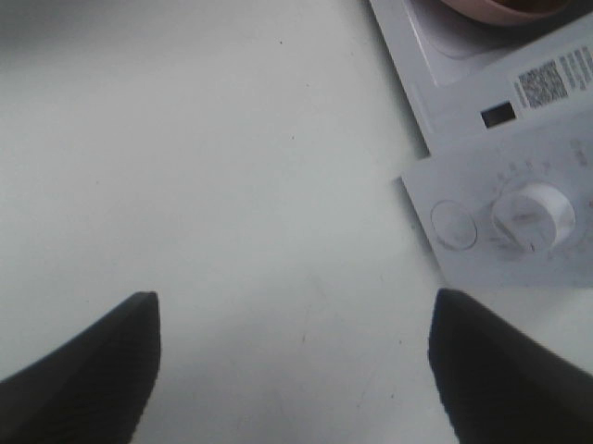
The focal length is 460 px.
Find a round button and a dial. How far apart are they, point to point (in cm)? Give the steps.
Round button: at (454, 225), depth ≈ 31.0 cm
Dial: at (533, 215), depth ≈ 24.0 cm
Offset in the image plane ≈ 1.8 cm
Depth offset = 31.0 − 24.0 = 7.0 cm
Straight-line distance = √(offset in the image plane² + depth offset²) = √(1.8² + 7.0²) = 7.2 cm
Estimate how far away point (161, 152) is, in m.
0.280
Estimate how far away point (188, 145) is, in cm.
28.8
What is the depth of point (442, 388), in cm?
11.5
